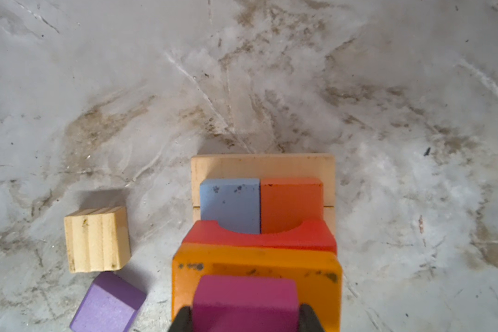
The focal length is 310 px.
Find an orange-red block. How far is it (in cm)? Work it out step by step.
Position in the image: (290, 203)
Edges: (261, 205), (322, 205)
Apparent size = 322 - 261 = 61 px
Actual size: about 2.9 cm
Distance = focal length * actual size / apparent size = 310 * 2.9 / 61 = 14.7 cm
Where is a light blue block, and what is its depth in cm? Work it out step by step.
Position in the image: (230, 205)
Edges: (200, 206), (260, 206)
Apparent size = 260 - 200 = 60 px
Actual size: about 2.9 cm
Distance = focal length * actual size / apparent size = 310 * 2.9 / 60 = 15.0 cm
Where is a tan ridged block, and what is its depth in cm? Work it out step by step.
Position in the image: (95, 239)
Edges: (66, 243), (128, 236)
Apparent size = sqrt((128 - 66)^2 + (243 - 236)^2) = 62 px
Actual size: about 3.3 cm
Distance = focal length * actual size / apparent size = 310 * 3.3 / 62 = 16.5 cm
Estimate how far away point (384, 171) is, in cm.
17.3
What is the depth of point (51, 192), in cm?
18.5
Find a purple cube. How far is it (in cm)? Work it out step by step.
Position in the image: (107, 311)
Edges: (84, 298), (131, 325)
Apparent size = sqrt((131 - 84)^2 + (325 - 298)^2) = 54 px
Actual size: about 3.0 cm
Distance = focal length * actual size / apparent size = 310 * 3.0 / 54 = 17.2 cm
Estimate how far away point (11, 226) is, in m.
0.188
